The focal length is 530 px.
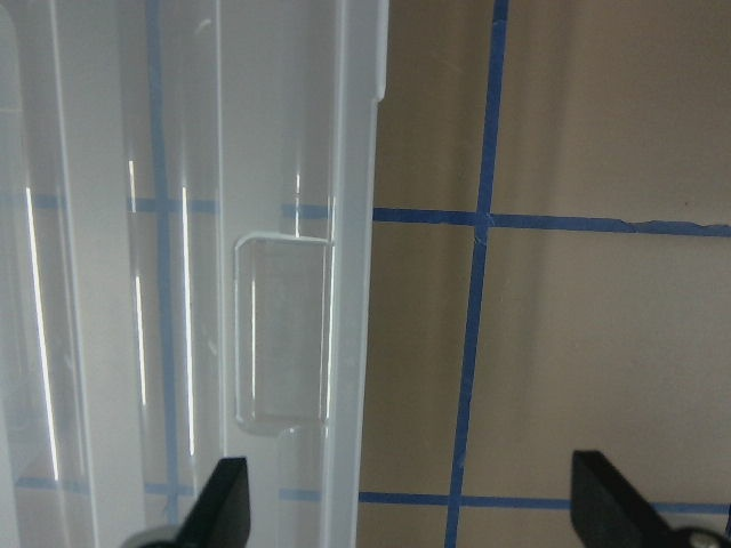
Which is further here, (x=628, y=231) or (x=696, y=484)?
(x=696, y=484)

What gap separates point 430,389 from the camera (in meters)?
0.428

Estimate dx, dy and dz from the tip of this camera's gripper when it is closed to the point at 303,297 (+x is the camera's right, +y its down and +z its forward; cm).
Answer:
(-6.2, -4.0, 25.0)

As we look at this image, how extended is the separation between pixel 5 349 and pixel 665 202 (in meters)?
0.521

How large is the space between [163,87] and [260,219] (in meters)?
0.114

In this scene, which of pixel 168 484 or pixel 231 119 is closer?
pixel 231 119

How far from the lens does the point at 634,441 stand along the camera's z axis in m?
0.439

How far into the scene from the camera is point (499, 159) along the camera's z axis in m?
0.387

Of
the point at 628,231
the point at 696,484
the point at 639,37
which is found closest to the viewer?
the point at 639,37

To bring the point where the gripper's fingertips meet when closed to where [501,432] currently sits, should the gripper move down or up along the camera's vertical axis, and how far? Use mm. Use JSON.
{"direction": "down", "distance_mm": 72}

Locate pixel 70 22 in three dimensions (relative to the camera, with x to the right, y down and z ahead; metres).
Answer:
(-0.206, -0.174, 0.365)

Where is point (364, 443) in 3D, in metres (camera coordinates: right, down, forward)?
(-0.002, 0.140, 0.440)

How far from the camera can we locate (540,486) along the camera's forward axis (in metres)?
0.448

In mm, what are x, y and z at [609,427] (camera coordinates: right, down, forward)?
(198, 126, 436)

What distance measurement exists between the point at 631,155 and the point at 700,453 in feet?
0.845

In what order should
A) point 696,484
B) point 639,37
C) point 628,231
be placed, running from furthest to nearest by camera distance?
point 696,484 > point 628,231 > point 639,37

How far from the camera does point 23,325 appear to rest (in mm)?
414

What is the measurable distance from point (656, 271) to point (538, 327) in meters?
0.098

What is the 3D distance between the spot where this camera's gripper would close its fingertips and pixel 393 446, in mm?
293

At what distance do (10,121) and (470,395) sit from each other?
40.1 centimetres

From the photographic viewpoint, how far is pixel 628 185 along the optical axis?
1.283ft

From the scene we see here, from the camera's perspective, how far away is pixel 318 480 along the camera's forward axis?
1.468 ft

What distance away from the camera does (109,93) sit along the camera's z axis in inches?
14.80

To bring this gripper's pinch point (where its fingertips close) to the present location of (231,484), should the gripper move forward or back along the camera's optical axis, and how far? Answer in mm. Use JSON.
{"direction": "back", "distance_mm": 31}

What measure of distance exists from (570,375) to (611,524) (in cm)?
32.3

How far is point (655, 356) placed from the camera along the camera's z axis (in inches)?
16.59
